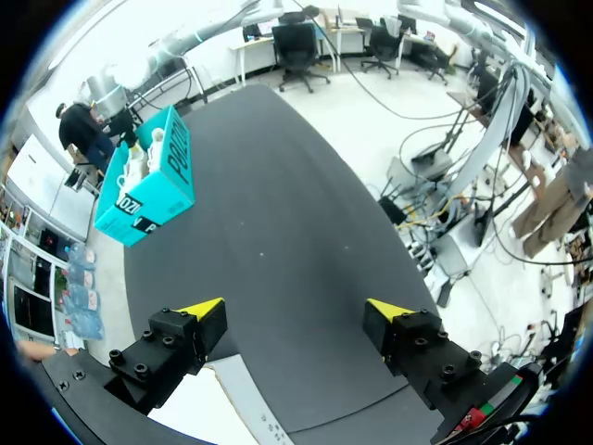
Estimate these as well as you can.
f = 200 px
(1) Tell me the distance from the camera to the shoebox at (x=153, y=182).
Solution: 33.8 centimetres, roughly.
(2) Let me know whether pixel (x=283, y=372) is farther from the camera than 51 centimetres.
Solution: nope
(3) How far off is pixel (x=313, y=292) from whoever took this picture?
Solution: That's 34.6 centimetres.
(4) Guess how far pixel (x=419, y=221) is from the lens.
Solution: 97.3 centimetres from the camera.
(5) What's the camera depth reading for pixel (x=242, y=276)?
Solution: Somewhere near 37.3 centimetres.
